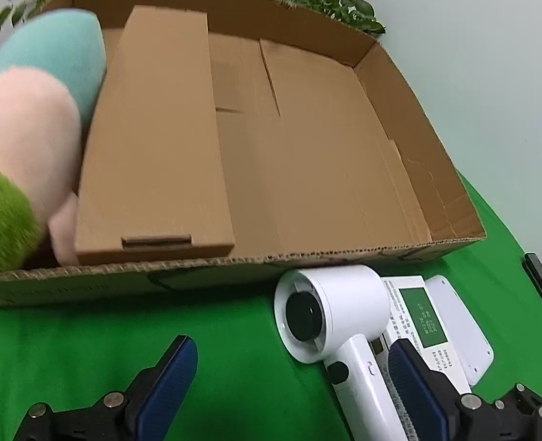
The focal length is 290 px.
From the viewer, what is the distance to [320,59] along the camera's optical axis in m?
0.37

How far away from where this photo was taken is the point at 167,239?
0.12 m

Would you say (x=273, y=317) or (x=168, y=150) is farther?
(x=273, y=317)

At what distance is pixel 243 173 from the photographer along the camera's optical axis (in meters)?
0.23

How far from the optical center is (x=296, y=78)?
1.066 feet

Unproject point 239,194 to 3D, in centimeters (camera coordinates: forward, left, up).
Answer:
(22.3, 2.5, 2.0)

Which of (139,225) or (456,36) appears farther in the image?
(456,36)

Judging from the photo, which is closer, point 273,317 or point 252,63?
point 273,317

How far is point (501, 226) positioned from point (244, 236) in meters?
0.56

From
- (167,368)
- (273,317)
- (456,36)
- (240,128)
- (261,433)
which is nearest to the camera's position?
(167,368)

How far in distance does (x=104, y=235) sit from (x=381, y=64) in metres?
0.42

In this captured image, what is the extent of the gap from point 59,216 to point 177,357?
0.08 meters

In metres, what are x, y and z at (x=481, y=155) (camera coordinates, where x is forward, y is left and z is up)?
(0.562, -0.500, 0.178)

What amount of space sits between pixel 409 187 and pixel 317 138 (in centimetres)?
12.7

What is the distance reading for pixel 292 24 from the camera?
1.060ft

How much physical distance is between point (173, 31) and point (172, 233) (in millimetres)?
172

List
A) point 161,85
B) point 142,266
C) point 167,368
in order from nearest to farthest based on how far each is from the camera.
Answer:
1. point 167,368
2. point 142,266
3. point 161,85

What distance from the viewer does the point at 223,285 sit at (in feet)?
0.58

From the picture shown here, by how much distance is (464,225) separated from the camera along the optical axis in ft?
0.85

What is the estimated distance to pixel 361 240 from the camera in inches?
10.02

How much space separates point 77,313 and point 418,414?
0.17m

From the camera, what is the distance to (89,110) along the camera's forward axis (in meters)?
0.13

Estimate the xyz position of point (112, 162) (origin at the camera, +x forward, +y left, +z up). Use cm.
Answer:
(12.1, 7.4, 2.9)
